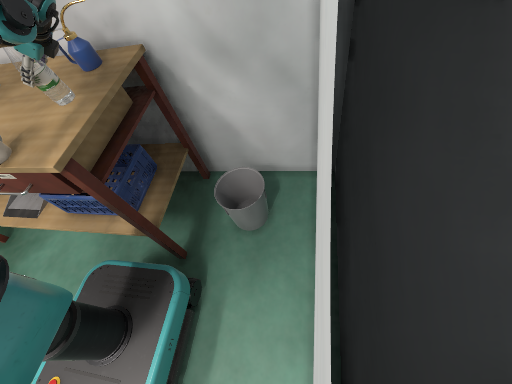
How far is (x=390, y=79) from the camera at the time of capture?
356mm

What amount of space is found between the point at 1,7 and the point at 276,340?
1.227 metres

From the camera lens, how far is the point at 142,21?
2.862ft

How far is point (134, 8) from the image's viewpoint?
0.840 m

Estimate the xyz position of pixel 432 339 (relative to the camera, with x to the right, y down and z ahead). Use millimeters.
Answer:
(155, 129, 216)

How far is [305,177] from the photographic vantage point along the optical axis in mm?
1429

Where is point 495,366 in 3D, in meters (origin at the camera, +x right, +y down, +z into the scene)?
(0.137, 0.100, 0.141)

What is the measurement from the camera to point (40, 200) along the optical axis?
4.327 ft

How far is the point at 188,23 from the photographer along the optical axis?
85.6cm

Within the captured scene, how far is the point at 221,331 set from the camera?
107.4cm

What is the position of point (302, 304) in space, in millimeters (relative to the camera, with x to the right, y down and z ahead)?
(202, 488, 1070)

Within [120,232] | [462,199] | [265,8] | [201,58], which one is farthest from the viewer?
[120,232]

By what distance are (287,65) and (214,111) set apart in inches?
16.06

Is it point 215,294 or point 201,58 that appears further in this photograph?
point 215,294

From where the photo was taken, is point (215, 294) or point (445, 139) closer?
point (445, 139)

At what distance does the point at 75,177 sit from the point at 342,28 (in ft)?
3.069

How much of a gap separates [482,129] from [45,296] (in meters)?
0.744

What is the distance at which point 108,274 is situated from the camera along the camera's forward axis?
1.060 metres

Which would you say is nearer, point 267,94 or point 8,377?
point 8,377

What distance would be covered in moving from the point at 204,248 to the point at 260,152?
0.602 metres

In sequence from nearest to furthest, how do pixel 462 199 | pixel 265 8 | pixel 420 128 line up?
1. pixel 462 199
2. pixel 420 128
3. pixel 265 8

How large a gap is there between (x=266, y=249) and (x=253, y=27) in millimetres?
938

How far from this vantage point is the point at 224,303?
3.723 feet
